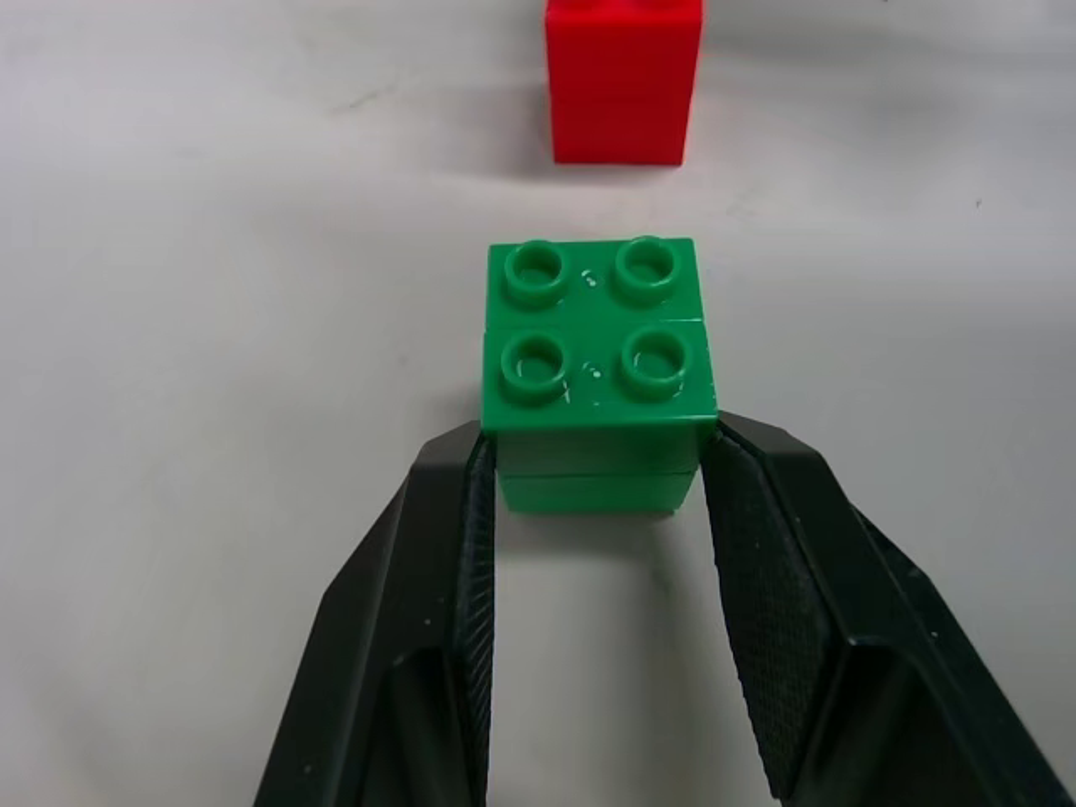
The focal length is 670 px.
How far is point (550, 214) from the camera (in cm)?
14.7
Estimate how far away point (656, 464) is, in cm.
10.4
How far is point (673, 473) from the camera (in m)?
0.108
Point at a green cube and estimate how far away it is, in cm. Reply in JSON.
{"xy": [599, 394], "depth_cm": 9.2}
